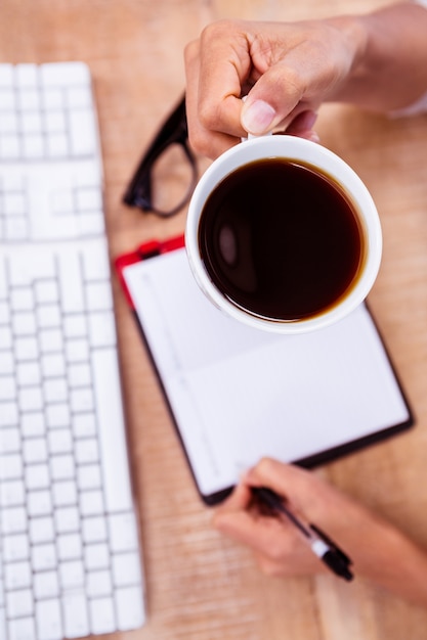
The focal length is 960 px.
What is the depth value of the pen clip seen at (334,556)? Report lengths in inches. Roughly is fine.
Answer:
23 in, roughly.
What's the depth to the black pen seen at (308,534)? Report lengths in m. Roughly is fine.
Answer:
It's roughly 0.61 m from the lens.
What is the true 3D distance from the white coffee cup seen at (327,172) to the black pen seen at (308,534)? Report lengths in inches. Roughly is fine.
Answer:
Straight line: 9 in.
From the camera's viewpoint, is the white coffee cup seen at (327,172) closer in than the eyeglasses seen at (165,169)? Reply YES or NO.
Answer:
YES
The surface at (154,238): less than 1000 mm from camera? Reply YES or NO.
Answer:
YES
